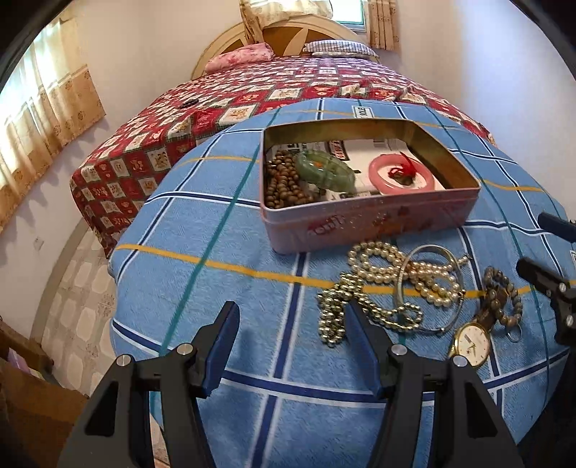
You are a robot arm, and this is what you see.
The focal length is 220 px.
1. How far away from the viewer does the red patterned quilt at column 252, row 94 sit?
About 50.5 centimetres
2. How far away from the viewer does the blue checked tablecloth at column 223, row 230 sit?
About 19.3 centimetres
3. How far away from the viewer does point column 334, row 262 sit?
About 16.9 centimetres
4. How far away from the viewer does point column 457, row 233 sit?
About 16.9 centimetres
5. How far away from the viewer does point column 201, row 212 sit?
About 20.9 centimetres
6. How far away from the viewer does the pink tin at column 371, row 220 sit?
About 15.6 centimetres
